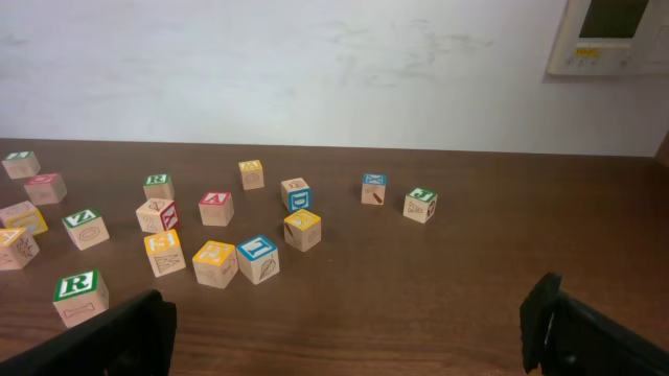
Before I do anything, I need to know how wide the block is.
(A) 155 millimetres
(B) 19 millimetres
(C) 39 millimetres
(D) 78 millimetres
C
Checking: how far is the block from my camera right now?
(A) 718 millimetres
(B) 403 millimetres
B
